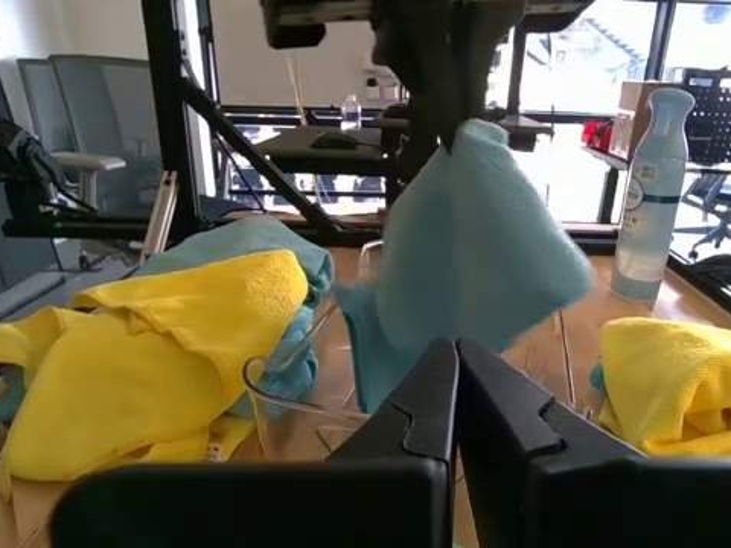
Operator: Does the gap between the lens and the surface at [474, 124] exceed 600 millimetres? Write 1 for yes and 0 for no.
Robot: 0
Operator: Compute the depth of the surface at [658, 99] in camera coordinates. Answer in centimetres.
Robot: It's 50.6 centimetres away.
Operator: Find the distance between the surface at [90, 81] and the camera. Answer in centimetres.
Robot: 218.6 centimetres from the camera.
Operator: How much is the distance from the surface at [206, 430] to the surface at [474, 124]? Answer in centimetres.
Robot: I'd say 25.0 centimetres.
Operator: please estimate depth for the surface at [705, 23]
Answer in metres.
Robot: Its depth is about 3.183 metres.
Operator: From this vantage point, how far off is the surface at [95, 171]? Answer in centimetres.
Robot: About 190.4 centimetres.
